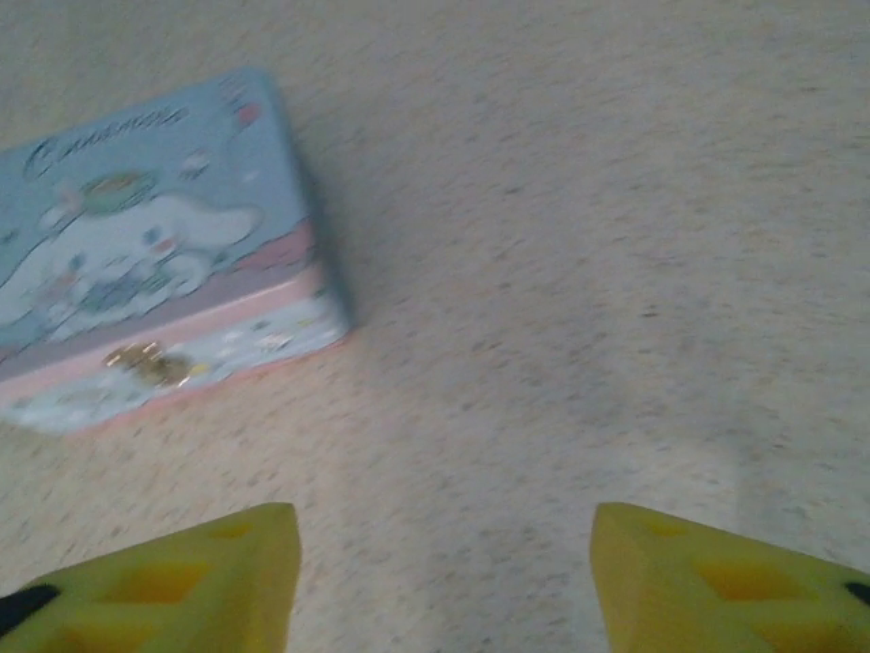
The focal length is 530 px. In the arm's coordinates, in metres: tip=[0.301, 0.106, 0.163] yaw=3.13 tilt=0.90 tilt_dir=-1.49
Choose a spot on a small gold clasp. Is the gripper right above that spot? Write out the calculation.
Small gold clasp: at (150, 365)
Going straight down, the gripper lands at: (483, 560)
Gap right in the picture ≈ -0.140 m
Gap up in the picture ≈ 0.076 m
Picture right, in the arm's axes = (cos(yaw), sin(yaw)) = (cos(3.13), sin(3.13)) = (-1.000, 0.012)
Picture up, in the arm's axes = (-sin(yaw), cos(yaw)) = (-0.012, -1.000)
Move = gap right · picture right + gap up · picture up = -0.140 · (-1.000, 0.012) + 0.076 · (-0.012, -1.000) = (0.139, -0.078) m
Goal = tip + move = (0.301, 0.106) + (0.139, -0.078) = (0.440, 0.028) m
Length of the move = √(0.139² + (-0.078)²) = 0.159 m
Lined up (within 0.02 m)? 0.159 ≥ 0.02, so no
